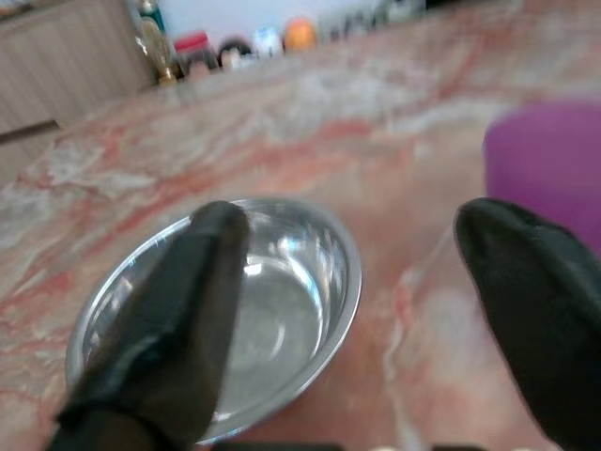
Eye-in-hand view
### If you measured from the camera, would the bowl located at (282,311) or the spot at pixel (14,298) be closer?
That would be the bowl located at (282,311).

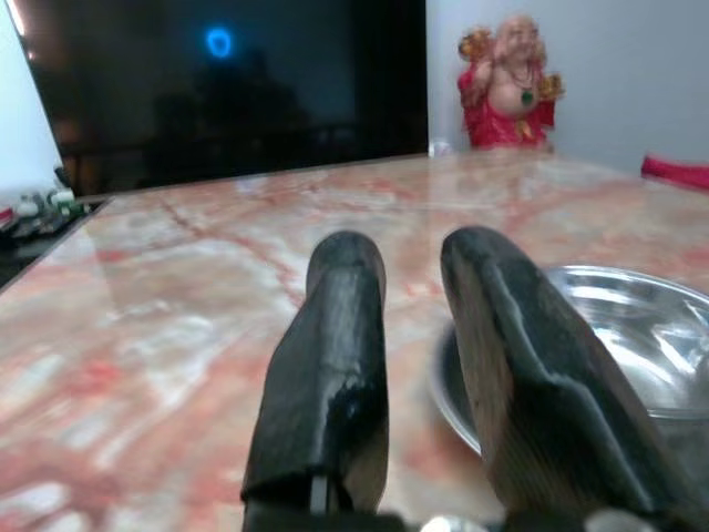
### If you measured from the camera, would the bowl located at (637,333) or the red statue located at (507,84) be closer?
That would be the bowl.

